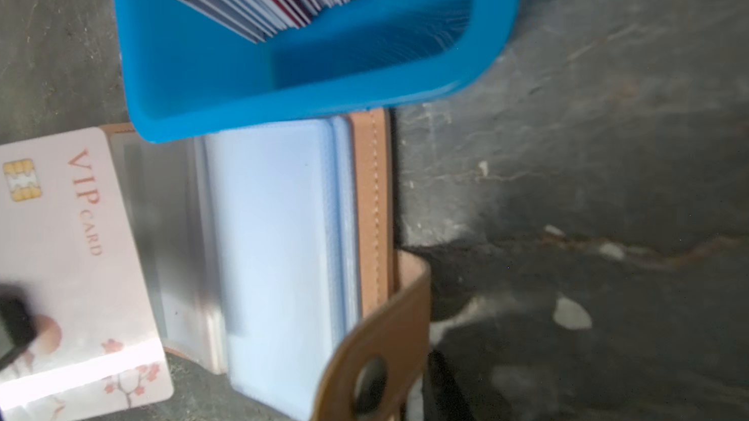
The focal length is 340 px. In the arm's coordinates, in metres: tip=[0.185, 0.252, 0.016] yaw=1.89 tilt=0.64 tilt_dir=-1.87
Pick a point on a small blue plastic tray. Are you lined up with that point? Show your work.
Small blue plastic tray: at (226, 69)
Going straight down, the gripper lands at: (412, 350)
Offset right in the picture ≈ -0.055 m
Offset up in the picture ≈ 0.078 m
Picture right, in the arm's axes = (cos(yaw), sin(yaw)) = (cos(1.89), sin(1.89)) = (-0.314, 0.949)
Picture up, in the arm's axes = (-sin(yaw), cos(yaw)) = (-0.949, -0.314)
Move = offset right × picture right + offset up × picture up = -0.055 × (-0.314, 0.949) + 0.078 × (-0.949, -0.314) = (-0.057, -0.077) m
Target = tip + move = (0.185, 0.252) + (-0.057, -0.077) = (0.128, 0.175) m
Distance to move = √((-0.057)² + (-0.077)²) = 0.096 m
Lined up (within 0.02 m)? 0.096 ≥ 0.02, so no
